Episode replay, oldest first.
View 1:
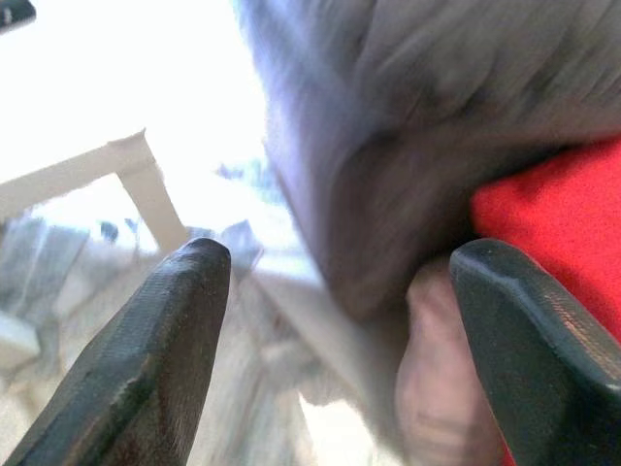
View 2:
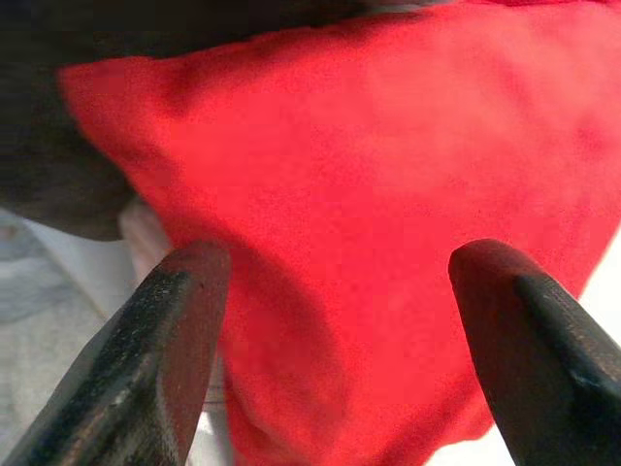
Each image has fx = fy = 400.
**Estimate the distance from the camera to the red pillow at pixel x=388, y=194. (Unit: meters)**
0.159 m.

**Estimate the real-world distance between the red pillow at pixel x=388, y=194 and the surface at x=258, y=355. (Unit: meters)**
0.107 m.

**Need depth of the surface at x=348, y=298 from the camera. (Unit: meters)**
0.172 m.

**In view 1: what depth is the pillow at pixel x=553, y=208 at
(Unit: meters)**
0.264 m.

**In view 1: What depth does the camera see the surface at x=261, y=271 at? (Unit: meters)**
0.726 m.

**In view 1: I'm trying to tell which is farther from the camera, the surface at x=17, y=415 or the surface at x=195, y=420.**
The surface at x=17, y=415.

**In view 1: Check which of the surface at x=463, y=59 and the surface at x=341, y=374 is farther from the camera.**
The surface at x=341, y=374.

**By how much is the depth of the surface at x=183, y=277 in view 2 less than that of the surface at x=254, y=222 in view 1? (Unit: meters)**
0.709 m.

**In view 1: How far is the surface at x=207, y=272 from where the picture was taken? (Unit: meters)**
0.083 m.

